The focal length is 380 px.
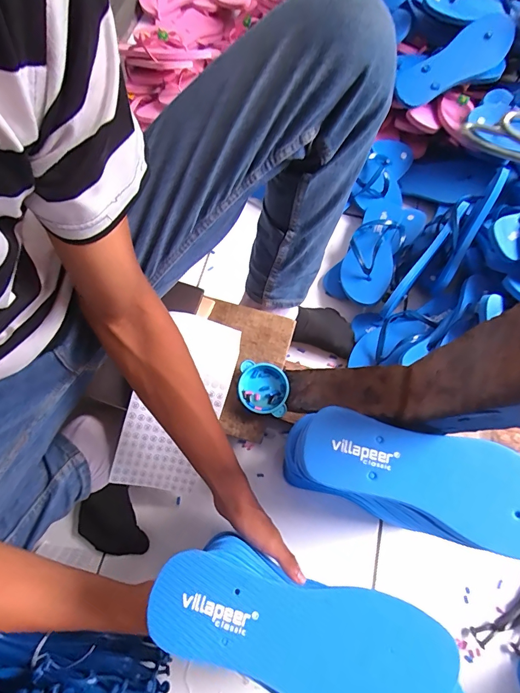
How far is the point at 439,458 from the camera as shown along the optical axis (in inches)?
13.84

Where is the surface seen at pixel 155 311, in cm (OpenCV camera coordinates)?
(-10.4, -3.5, 38.2)

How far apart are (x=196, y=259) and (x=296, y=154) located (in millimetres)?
155

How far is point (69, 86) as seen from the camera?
19.5 centimetres

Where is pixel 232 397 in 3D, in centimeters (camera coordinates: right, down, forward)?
(-4.1, 7.5, 56.3)

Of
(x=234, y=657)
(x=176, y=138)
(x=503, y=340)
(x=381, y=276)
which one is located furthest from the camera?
(x=381, y=276)

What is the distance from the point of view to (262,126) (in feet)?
1.101

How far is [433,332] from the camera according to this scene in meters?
0.635

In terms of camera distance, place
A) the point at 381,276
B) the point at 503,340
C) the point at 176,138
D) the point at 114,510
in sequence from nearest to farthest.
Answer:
the point at 503,340 → the point at 176,138 → the point at 114,510 → the point at 381,276

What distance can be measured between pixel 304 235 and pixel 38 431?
0.383 m

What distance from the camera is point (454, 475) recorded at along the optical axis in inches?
13.67

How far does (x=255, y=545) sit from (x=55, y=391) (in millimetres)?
279

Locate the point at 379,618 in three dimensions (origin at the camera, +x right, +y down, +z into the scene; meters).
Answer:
(0.097, 0.220, 0.310)

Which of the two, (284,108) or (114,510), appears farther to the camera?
(114,510)

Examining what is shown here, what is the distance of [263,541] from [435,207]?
714 mm

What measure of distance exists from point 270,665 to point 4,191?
377 mm

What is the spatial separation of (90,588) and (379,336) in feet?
1.814

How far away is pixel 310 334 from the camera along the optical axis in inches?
25.49

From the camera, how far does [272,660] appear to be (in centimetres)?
29.7

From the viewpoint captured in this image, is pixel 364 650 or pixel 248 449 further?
pixel 248 449

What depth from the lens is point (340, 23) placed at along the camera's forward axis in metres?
0.292

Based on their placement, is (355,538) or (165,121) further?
(355,538)

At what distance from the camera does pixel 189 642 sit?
29.8 centimetres
